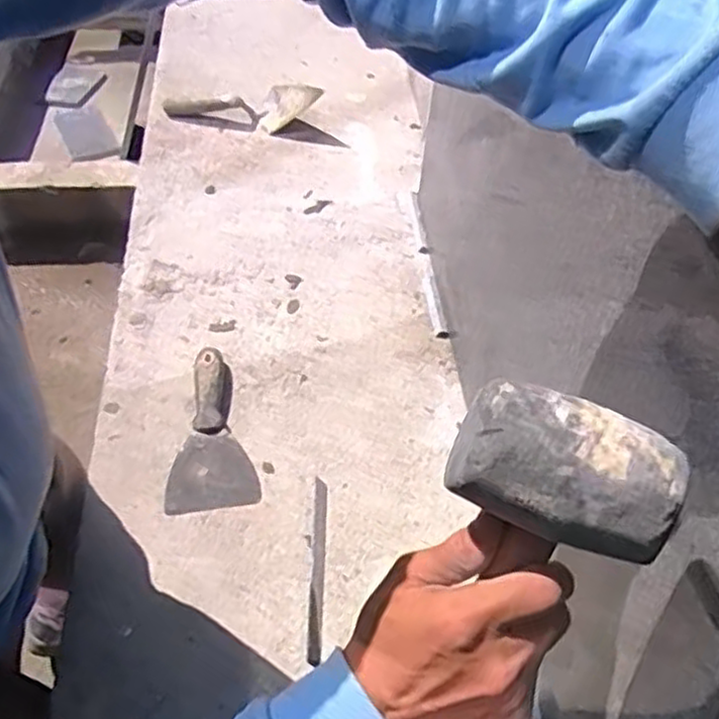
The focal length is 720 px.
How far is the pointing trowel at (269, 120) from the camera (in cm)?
117.9
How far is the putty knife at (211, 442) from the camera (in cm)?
79.2
